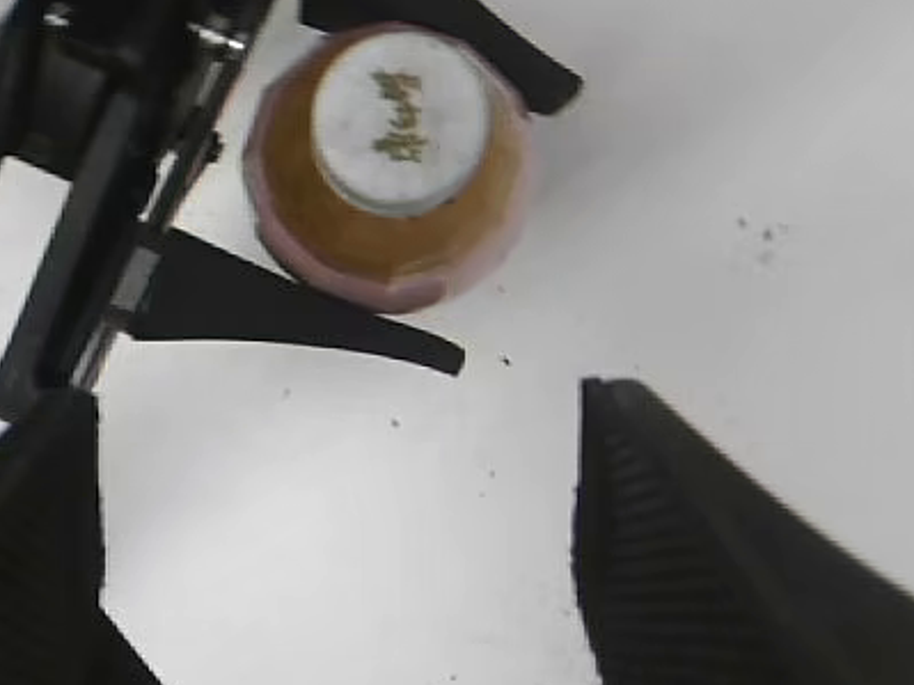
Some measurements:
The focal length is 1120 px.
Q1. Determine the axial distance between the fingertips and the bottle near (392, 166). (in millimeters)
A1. 66 millimeters

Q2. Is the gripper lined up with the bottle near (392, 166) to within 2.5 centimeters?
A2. yes

